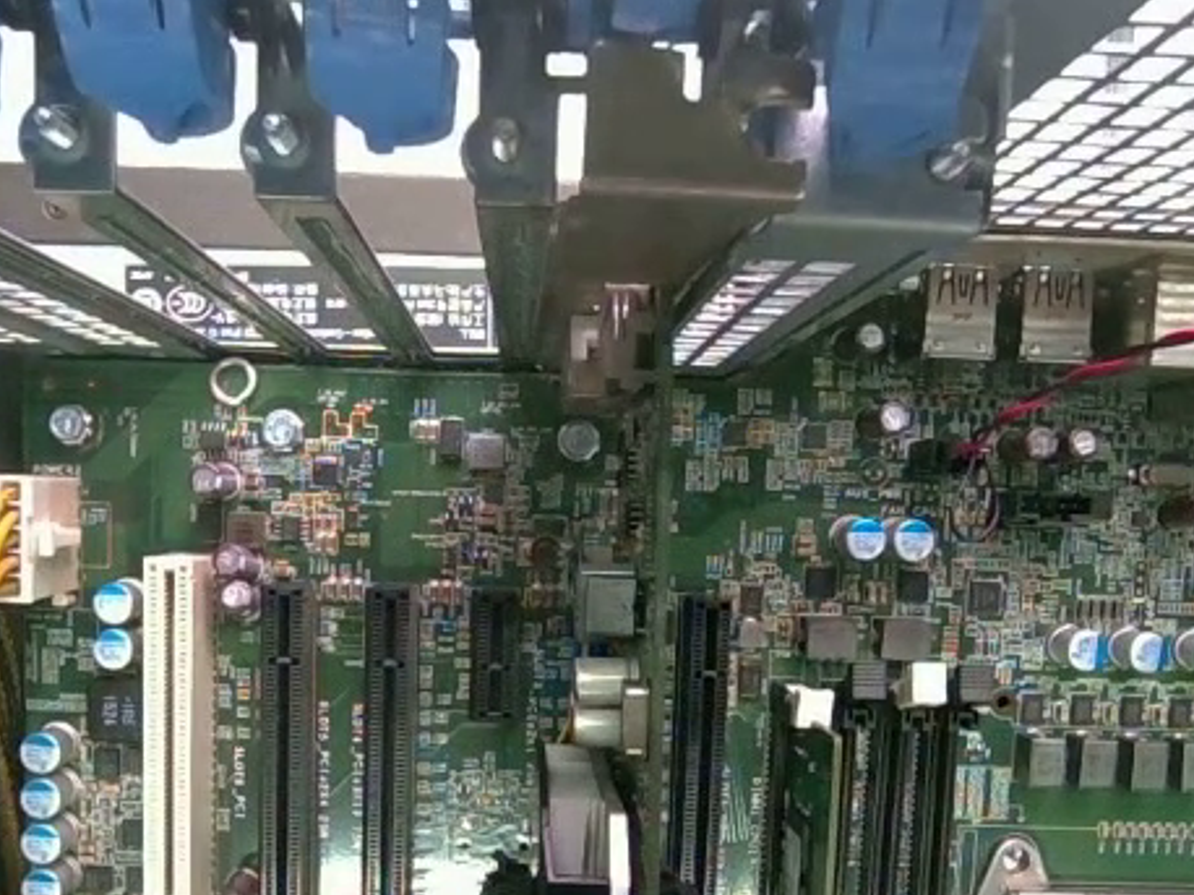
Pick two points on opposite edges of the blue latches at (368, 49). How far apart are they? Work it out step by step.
Real span ≈ 1.1 cm
Edges: (309, 52), (450, 47)
Span in pixels = √((450 − 309)² + (52 − 47)²) = 141 px
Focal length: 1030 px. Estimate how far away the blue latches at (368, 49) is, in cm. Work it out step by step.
Depth = focal length × real span / span in pixels = 1030 × 1.1 / 141 = 8.0 cm
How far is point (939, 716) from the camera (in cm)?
20.4
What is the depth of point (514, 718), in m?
0.207
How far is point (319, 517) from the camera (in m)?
0.204
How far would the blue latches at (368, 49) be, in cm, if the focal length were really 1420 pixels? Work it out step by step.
Depth = focal length × real span / span in pixels = 1420 × 1.1 / 141 = 11.1 cm
